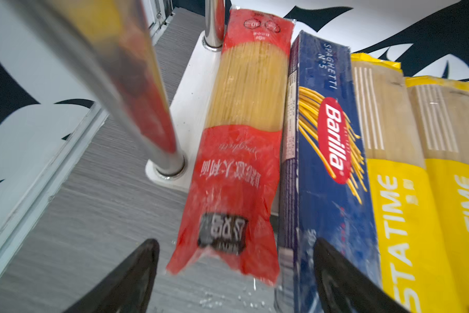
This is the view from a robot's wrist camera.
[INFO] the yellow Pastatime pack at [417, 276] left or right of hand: right
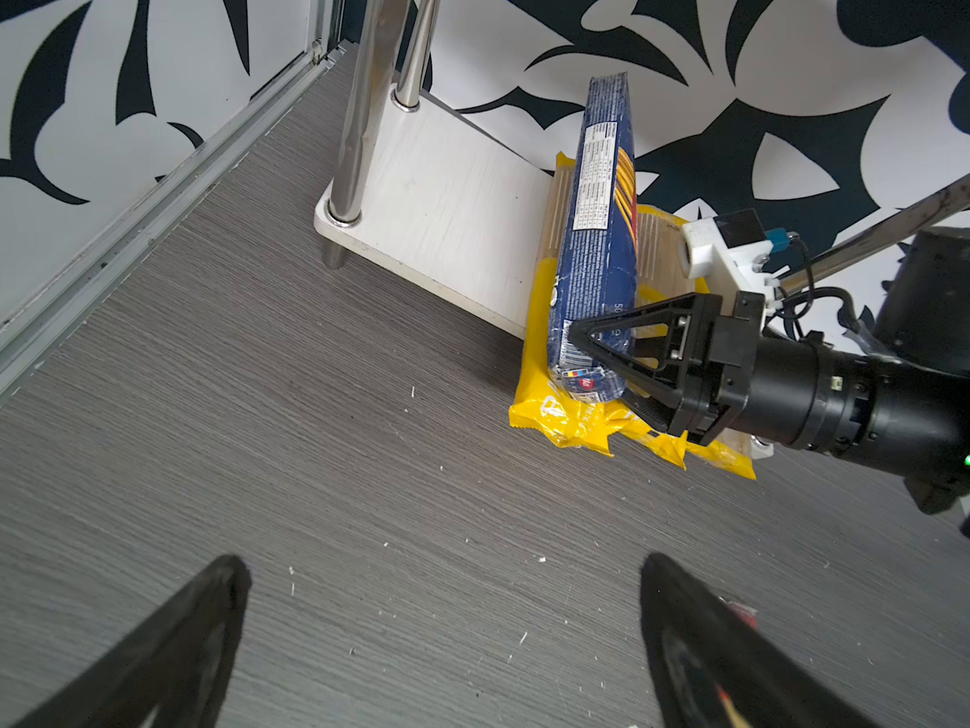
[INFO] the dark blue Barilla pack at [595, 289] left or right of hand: right
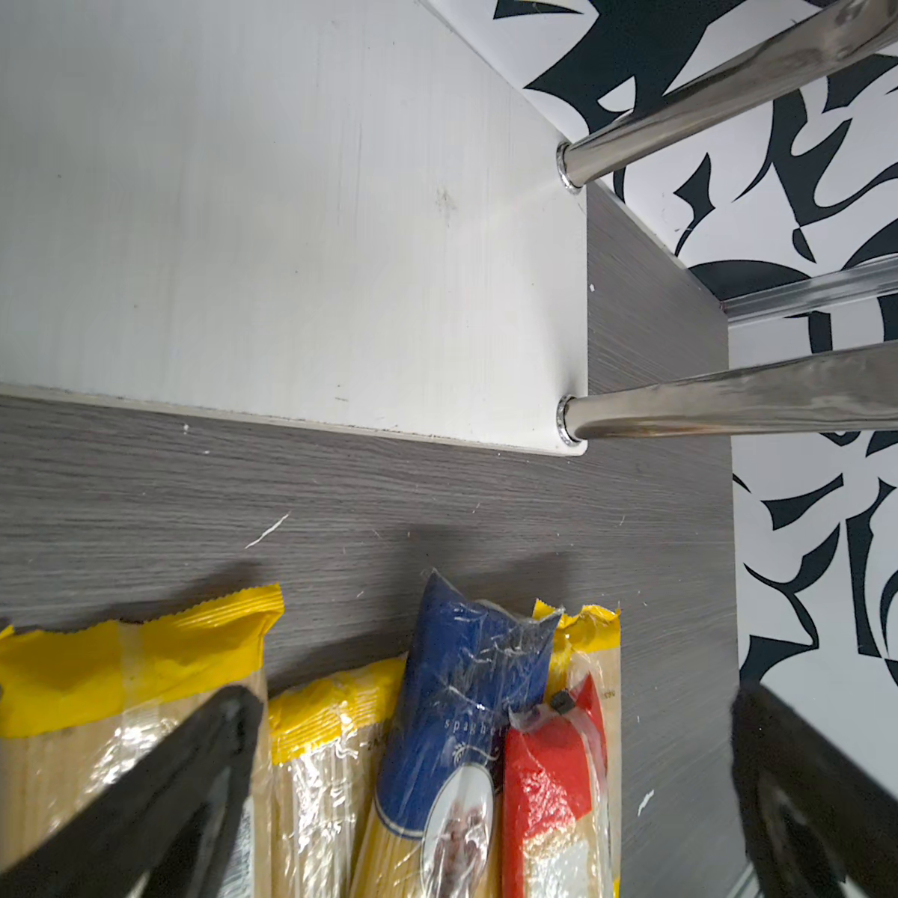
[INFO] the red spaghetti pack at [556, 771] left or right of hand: right
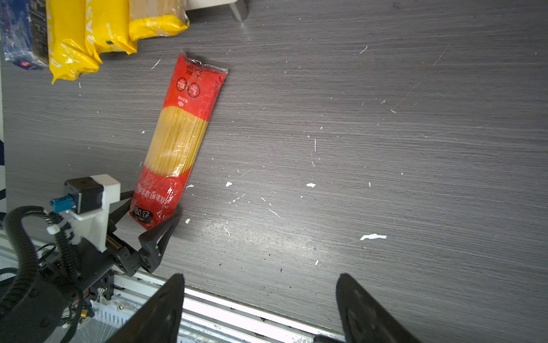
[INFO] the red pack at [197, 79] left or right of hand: left
